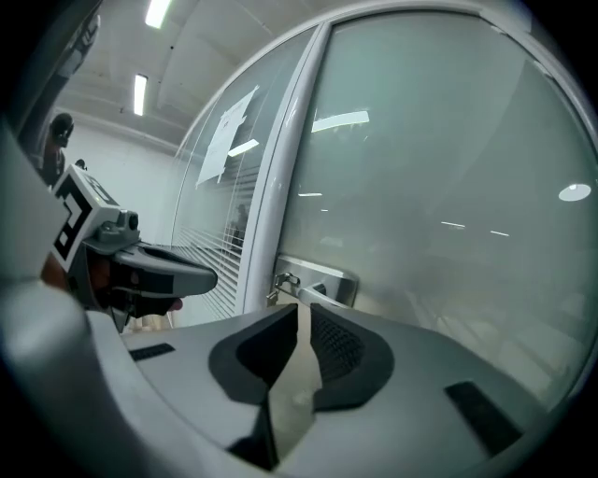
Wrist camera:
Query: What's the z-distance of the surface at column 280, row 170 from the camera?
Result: 291 millimetres
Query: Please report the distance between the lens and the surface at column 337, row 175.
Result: 249 millimetres
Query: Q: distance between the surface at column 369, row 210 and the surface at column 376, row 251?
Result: 67 millimetres
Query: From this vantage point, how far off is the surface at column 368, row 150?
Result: 217 millimetres
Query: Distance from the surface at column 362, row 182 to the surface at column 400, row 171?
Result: 67 millimetres
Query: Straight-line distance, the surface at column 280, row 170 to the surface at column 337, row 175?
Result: 124 millimetres
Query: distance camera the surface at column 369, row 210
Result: 213 millimetres
